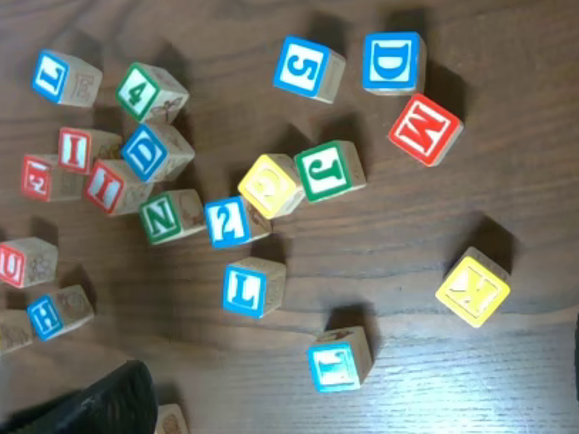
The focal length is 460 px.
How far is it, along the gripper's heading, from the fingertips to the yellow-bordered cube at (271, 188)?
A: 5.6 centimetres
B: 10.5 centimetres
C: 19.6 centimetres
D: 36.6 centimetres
C: 19.6 centimetres
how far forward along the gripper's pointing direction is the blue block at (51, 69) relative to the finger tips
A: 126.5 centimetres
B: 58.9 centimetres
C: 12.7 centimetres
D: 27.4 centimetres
D: 27.4 centimetres
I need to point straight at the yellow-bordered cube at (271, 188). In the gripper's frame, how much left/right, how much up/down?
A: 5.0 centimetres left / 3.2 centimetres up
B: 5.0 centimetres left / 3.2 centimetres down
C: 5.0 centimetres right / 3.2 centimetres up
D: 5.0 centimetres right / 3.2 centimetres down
B: 5.0 centimetres left / 3.2 centimetres down
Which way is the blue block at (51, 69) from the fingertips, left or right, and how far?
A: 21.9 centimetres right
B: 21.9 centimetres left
B: 21.9 centimetres left
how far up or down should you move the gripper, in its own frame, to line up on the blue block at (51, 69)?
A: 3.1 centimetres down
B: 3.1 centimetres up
B: 3.1 centimetres up
